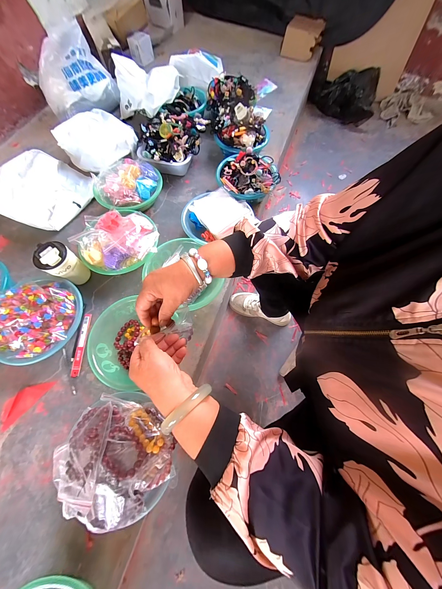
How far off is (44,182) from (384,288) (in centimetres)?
107.4

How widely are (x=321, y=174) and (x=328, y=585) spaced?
142.3 centimetres

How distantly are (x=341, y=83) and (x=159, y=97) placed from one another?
3.598 ft

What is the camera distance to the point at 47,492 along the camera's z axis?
0.473m

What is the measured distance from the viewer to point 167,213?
2.578 ft

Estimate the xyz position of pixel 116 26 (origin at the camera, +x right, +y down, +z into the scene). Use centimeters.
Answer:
(-56.3, -144.2, 110.3)

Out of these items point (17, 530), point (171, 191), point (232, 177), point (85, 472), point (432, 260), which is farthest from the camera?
point (171, 191)

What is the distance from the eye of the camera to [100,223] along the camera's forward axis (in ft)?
2.074

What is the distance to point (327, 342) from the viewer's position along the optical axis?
24.8 centimetres

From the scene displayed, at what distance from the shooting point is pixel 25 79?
0.960m

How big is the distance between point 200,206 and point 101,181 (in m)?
0.376

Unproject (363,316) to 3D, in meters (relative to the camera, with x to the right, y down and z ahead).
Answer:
(0.157, 0.024, 0.226)

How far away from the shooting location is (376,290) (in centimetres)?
21.0

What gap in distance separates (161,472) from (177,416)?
301 millimetres

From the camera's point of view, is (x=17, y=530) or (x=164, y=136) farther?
(x=164, y=136)

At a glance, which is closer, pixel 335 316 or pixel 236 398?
pixel 335 316

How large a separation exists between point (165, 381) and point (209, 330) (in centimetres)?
37.1

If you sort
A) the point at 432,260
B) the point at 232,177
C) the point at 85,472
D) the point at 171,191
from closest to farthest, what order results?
the point at 432,260
the point at 85,472
the point at 232,177
the point at 171,191

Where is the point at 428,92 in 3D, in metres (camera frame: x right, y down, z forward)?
(1.386, -1.352, 1.372)

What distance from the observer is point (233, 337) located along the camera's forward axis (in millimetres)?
792

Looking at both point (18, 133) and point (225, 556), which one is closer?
point (225, 556)

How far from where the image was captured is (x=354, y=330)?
0.232 m

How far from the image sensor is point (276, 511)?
0.203m
